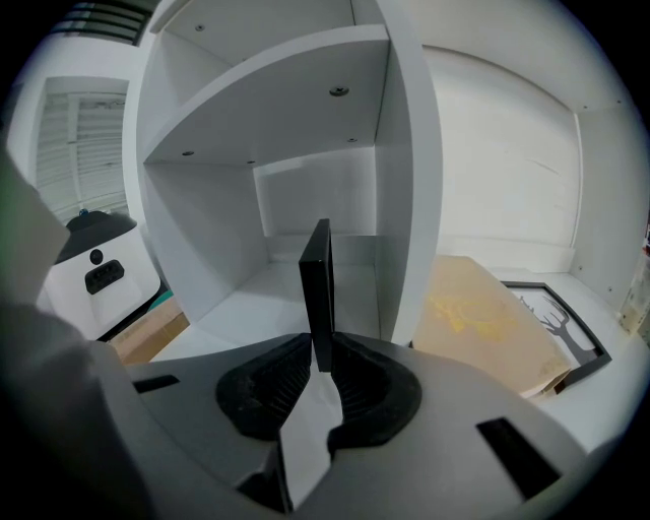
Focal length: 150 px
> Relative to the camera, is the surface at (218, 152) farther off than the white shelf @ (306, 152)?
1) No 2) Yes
1)
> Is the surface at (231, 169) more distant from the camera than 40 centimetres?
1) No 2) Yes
1)
